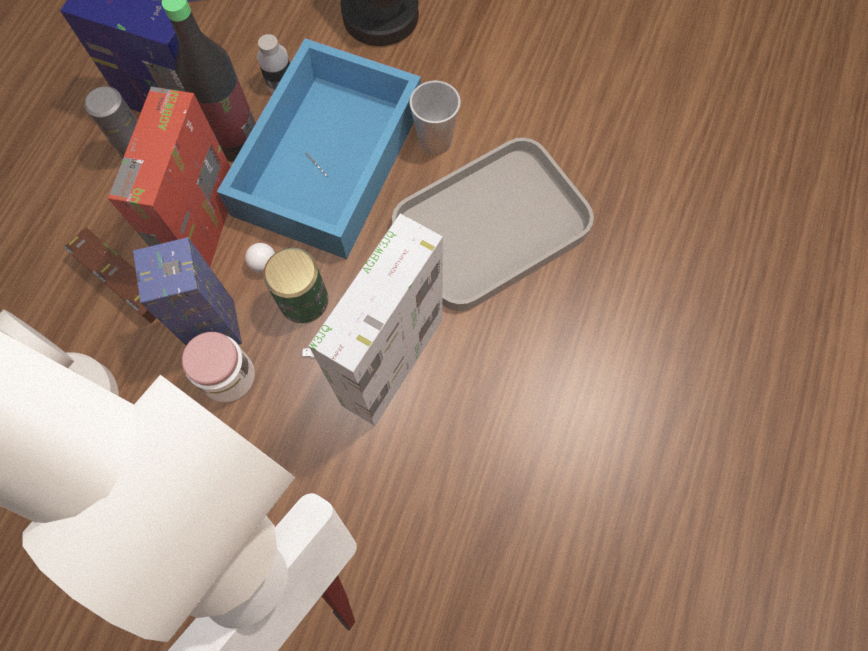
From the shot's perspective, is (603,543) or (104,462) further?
(603,543)

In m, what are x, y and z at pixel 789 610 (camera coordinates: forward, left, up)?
(0.931, -0.459, -0.368)

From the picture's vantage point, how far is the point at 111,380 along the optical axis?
101.6cm

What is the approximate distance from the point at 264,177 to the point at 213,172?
112 mm

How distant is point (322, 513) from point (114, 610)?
0.593 ft

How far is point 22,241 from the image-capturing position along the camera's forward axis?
43.98 inches

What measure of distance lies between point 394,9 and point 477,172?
1.050ft

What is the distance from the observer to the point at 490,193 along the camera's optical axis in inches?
44.76

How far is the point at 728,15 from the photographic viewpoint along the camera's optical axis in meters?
1.25

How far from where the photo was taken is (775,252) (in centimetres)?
110.2

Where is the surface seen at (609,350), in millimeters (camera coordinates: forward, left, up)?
(1051, -256, -36)

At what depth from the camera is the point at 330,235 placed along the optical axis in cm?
104.1

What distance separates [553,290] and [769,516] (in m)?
0.43

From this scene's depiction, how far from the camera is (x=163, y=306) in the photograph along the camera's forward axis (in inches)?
34.65

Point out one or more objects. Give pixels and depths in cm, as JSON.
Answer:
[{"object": "jar", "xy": [218, 367], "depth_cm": 94.7}, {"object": "box", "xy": [184, 291], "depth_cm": 86.0}]

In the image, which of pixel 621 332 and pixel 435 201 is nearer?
pixel 621 332

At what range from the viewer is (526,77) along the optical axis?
121.5cm
